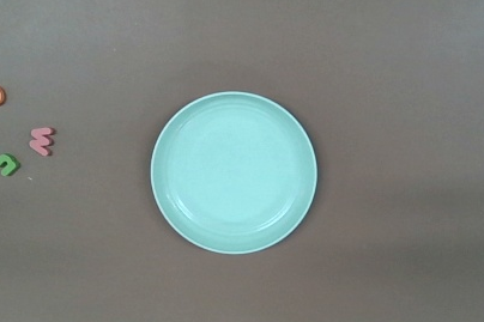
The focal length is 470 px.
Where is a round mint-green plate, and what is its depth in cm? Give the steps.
Location: (234, 170)
Opposite edges: (151, 172), (316, 172)
Size in the image = 316 − 151 = 165 px
Real size ≈ 19.9 cm
Distance from the camera = focal length × real size / size in the image = 470 × 19.9 / 165 = 56.7 cm
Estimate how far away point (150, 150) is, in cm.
57.7
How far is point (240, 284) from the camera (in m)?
0.612
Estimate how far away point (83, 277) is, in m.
0.619
